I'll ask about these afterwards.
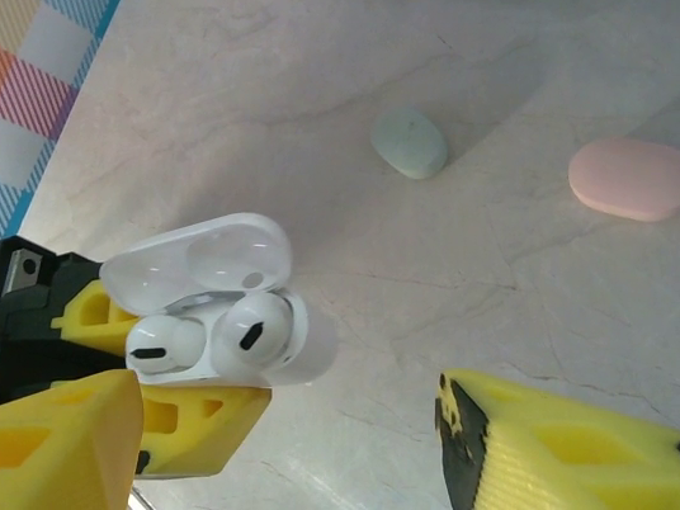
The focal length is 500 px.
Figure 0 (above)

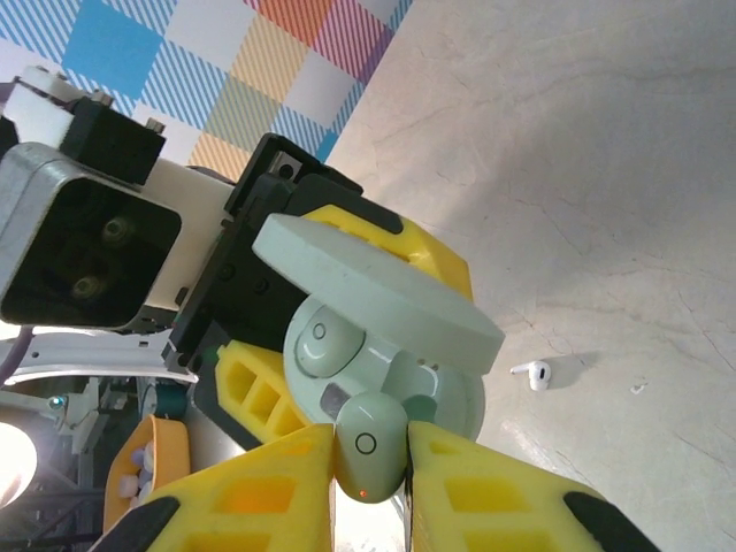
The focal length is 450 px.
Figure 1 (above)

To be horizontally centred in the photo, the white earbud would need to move left.
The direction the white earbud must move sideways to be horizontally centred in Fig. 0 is right.
